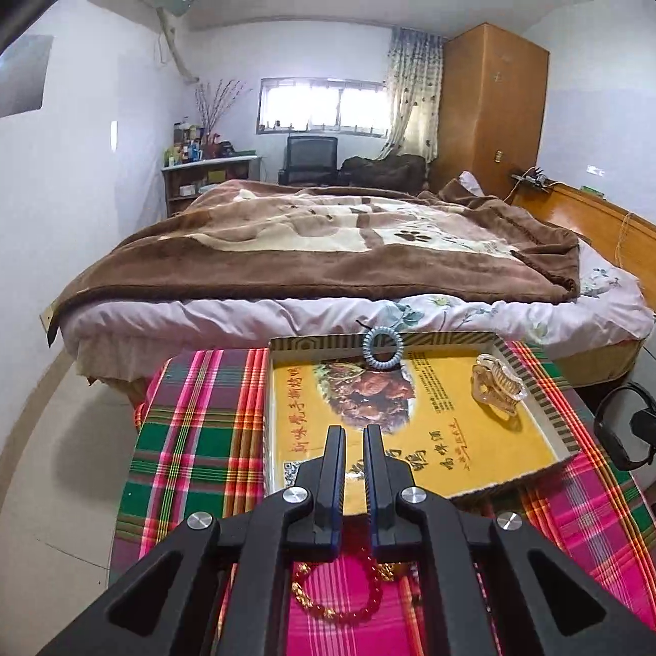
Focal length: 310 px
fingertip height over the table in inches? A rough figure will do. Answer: 6 inches
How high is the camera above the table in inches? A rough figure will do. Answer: 10 inches
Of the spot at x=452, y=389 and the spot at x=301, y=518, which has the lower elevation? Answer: the spot at x=452, y=389
